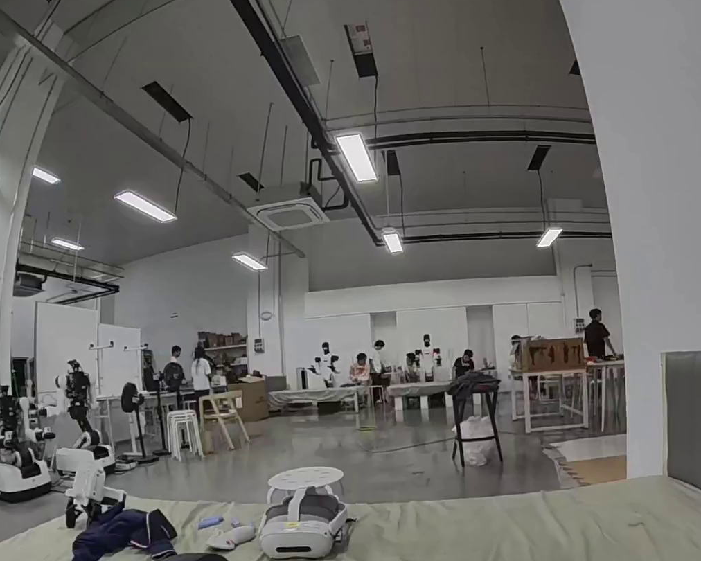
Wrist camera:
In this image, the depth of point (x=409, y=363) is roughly 7.06 m.
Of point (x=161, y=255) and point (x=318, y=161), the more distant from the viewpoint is point (x=161, y=255).
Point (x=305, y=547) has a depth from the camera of 0.67 m.
